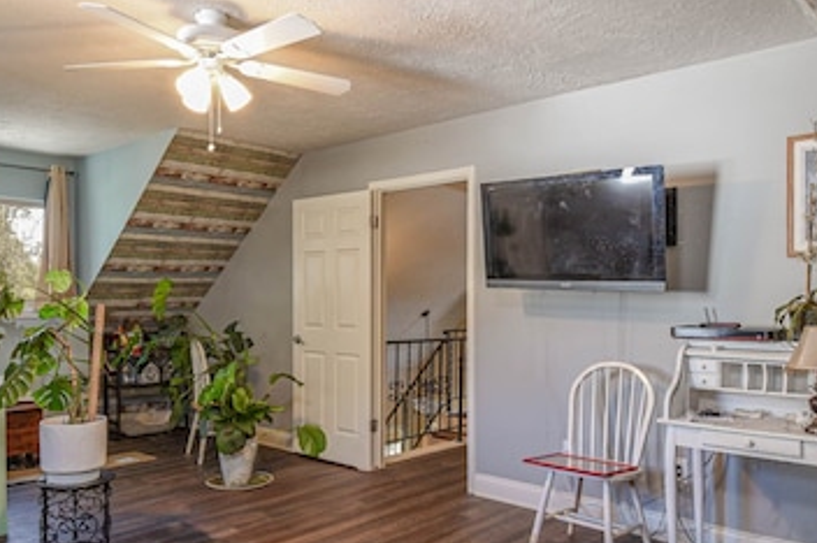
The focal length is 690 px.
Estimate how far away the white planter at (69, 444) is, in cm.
312.3
